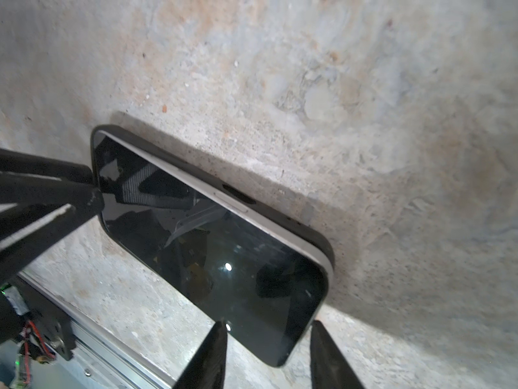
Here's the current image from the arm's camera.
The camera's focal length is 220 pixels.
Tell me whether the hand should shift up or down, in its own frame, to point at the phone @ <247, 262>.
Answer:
up
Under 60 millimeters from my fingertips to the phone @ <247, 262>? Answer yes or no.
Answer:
yes
